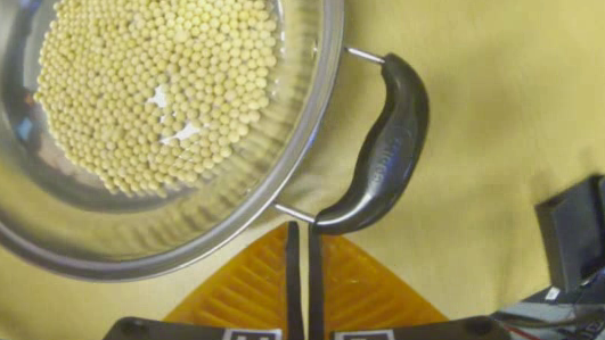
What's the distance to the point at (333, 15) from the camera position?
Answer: That's 137 millimeters.
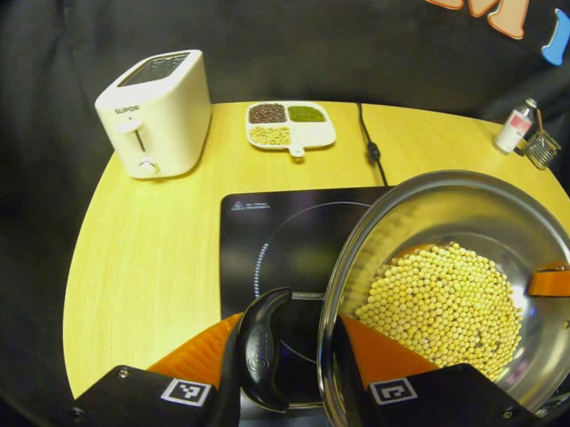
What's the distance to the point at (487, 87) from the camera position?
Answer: That's 415 millimeters.
